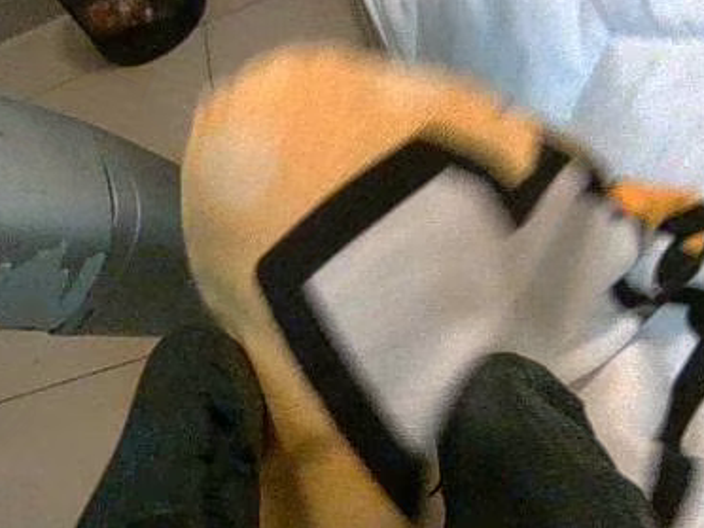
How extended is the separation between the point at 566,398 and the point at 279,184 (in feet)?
0.137

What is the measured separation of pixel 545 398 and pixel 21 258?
0.801 feet

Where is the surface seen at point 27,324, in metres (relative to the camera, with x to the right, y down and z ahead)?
(-0.133, 0.025, 0.304)

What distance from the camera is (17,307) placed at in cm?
29.3

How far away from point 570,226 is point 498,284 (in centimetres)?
1.9

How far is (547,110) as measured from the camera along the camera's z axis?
0.779ft

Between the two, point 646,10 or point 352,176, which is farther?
point 646,10

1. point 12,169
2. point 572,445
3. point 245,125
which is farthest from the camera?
point 12,169

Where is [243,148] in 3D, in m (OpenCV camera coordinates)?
(-0.014, -0.014, 0.098)

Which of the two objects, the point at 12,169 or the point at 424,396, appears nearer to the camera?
the point at 424,396

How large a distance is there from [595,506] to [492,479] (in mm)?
11

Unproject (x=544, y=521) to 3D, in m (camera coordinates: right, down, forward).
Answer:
(0.017, 0.023, 0.067)

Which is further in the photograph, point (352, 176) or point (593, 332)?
point (593, 332)

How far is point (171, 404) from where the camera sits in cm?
7.4

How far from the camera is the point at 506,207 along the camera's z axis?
0.326ft

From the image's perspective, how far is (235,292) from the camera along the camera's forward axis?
95 mm

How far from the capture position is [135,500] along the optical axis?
0.205 ft

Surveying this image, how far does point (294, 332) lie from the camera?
9.1 centimetres

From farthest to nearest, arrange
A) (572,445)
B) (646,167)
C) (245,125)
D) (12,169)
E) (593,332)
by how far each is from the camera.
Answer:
(12,169), (646,167), (593,332), (245,125), (572,445)

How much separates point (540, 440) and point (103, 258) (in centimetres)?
25.4

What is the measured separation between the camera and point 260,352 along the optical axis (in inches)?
3.64

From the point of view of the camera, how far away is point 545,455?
0.242ft

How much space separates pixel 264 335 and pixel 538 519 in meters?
0.039
